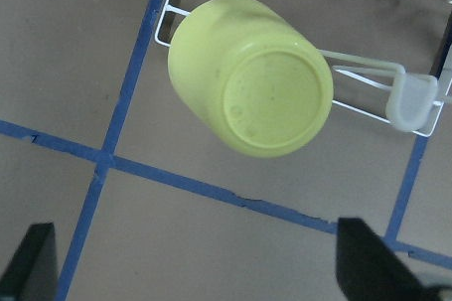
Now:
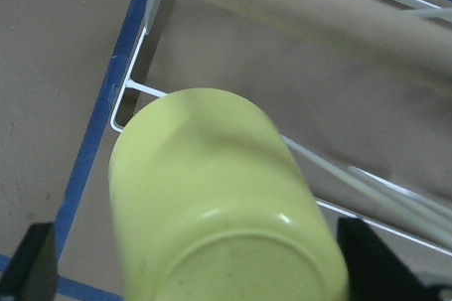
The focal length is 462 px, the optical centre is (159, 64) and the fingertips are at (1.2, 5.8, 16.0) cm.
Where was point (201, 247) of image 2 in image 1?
[251, 60]
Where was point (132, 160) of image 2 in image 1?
[194, 34]
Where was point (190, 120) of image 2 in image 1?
[231, 10]
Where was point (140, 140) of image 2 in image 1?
[197, 24]
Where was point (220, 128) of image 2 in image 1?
[251, 11]
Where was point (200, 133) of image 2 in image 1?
[239, 11]
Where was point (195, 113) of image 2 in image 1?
[233, 7]
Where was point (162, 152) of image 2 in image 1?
[215, 25]
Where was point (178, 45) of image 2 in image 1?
out of view
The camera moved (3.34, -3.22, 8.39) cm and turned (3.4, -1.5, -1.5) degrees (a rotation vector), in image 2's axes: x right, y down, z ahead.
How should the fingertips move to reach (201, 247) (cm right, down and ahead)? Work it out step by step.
In image 1: (251, 60)
Lens distortion: small
Without the rotation = (251, 60) rotated by (-3.4, 1.5, 1.5) degrees = (263, 90)
Shift in y = 90 − 247 = -157 px
Pixels from centre = 90 − 64 = 26 px
Depth = (focal length × move down − pixels from centre × move ahead) ÷ shift = (462 × (-3.22) − 26 × 8.39) ÷ (-157) = (-1487.64 − 218.14) ÷ (-157) = -1705.78 ÷ (-157) = 10.9 cm
Right of the camera = (x − centre x) × depth ÷ focal length = (201 − 159) × 10.9 ÷ 462 = 1.0 cm
Down from the camera = (y − centre y) × depth ÷ focal length = (247 − 64) × 10.9 ÷ 462 = 4.3 cm
From the fingertips = (right, down, depth) − fingertips = (1.0, 4.3, 10.9) − (1.2, 5.8, 16.0) = (-0.2, -1.5, -5.1) cm
Between the fingers? no
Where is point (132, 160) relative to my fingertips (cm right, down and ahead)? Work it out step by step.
In image 1: (194, 34)
Lens distortion: small
Without the rotation = (194, 34) rotated by (-3.4, 1.5, 1.5) degrees = (207, 63)
Shift in y = 63 − 160 = -97 px
Pixels from centre = 63 − 64 = -1 px
Depth = (focal length × move down − pixels from centre × move ahead) ÷ shift = (462 × (-3.22) − (-1) × 8.39) ÷ (-97) = (-1487.64 − (-8.39)) ÷ (-97) = -1479.25 ÷ (-97) = 15.2 cm
Right of the camera = (x − centre x) × depth ÷ focal length = (132 − 159) × 15.2 ÷ 462 = -0.9 cm
Down from the camera = (y − centre y) × depth ÷ focal length = (160 − 64) × 15.2 ÷ 462 = 3.2 cm
From the fingertips = (right, down, depth) − fingertips = (-0.9, 3.2, 15.2) − (1.2, 5.8, 16.0) = (-2.1, -2.6, -0.8) cm
Between the fingers? no
